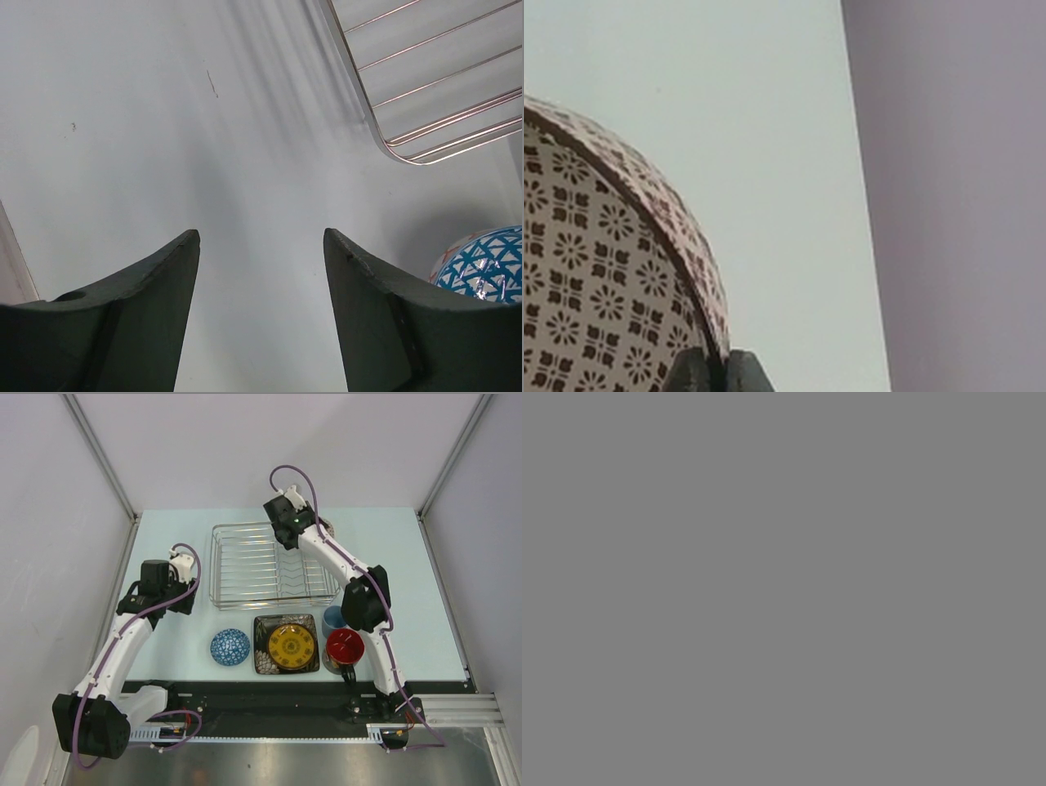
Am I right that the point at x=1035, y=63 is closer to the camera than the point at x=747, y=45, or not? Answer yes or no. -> no
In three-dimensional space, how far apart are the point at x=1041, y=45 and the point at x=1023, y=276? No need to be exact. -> 7 in
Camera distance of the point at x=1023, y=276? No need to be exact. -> 24 in
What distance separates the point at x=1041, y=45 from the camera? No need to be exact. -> 23 in
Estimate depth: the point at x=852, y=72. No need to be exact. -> 27 in
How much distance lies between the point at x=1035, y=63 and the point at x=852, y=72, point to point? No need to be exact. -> 6 in
